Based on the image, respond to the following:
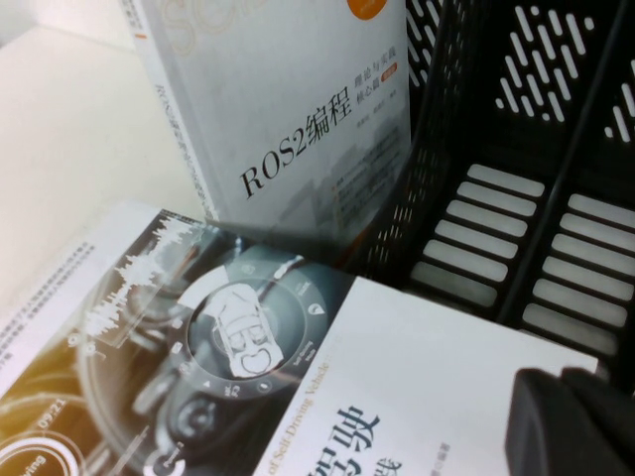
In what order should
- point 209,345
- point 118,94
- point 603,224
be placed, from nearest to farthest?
point 209,345, point 603,224, point 118,94

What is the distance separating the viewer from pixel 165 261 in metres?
0.284

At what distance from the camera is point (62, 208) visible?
48.8cm

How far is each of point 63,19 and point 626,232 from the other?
58.6 centimetres

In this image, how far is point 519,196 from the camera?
485 mm

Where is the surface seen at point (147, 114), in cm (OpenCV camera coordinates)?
(-15.4, -12.5, 55.6)

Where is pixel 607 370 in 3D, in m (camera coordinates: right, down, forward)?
(0.187, 0.077, 0.389)

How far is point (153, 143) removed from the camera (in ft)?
1.747

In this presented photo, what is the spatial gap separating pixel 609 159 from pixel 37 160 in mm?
467

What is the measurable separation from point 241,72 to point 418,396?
0.155 meters

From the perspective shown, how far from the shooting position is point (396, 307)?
0.862 ft

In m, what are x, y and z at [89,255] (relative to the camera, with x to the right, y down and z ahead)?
(-0.108, 0.002, 0.289)

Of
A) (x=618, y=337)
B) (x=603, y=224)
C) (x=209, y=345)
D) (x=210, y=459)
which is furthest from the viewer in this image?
(x=603, y=224)

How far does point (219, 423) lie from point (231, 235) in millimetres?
96

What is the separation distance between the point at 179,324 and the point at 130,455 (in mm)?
58

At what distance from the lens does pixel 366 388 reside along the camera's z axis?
24.0cm

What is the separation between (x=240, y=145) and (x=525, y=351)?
15.6cm

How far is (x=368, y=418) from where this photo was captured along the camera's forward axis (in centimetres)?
23.1

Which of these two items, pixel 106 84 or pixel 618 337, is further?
pixel 106 84

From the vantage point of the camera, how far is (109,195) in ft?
1.622

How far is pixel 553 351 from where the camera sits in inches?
9.66

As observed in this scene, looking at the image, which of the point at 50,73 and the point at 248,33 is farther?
the point at 50,73
